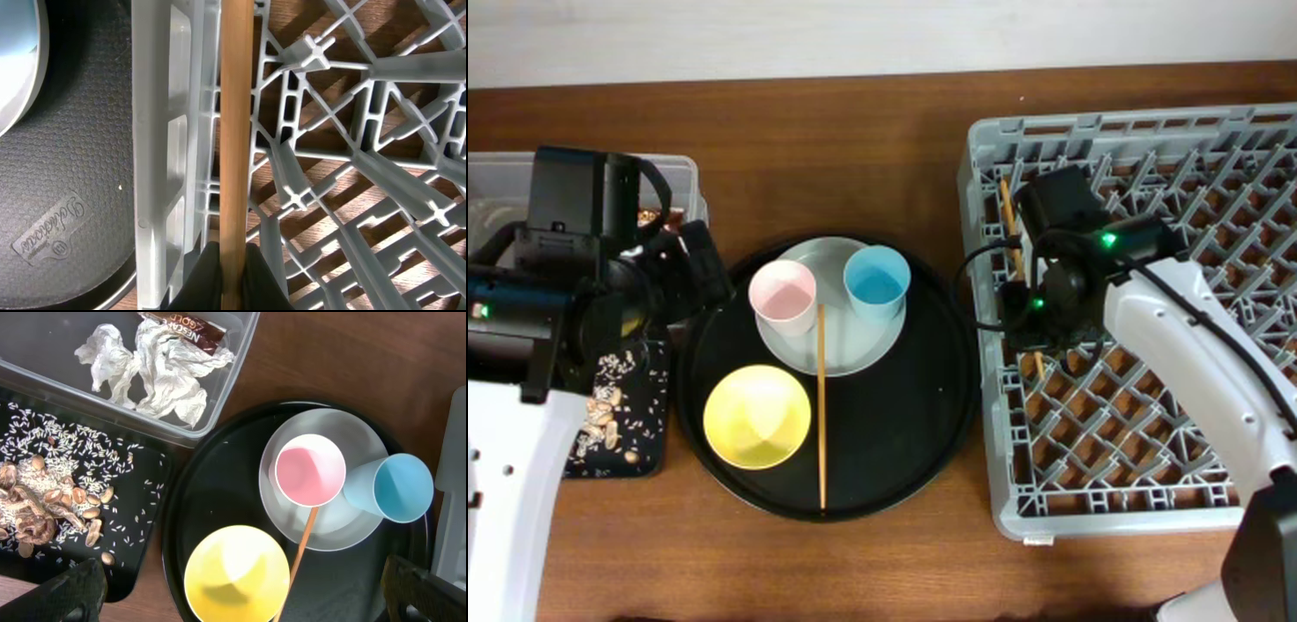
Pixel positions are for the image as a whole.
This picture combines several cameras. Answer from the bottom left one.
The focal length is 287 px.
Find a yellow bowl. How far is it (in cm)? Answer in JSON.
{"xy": [235, 577], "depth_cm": 36.2}
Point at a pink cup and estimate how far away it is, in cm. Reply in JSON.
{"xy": [309, 469], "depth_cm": 31.6}
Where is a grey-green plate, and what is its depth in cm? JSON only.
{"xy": [343, 528], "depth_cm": 38.9}
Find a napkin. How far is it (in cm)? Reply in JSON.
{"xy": [153, 368], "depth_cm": 34.3}
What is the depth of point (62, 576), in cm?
7.7
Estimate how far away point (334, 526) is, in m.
0.389
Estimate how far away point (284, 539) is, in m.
0.380
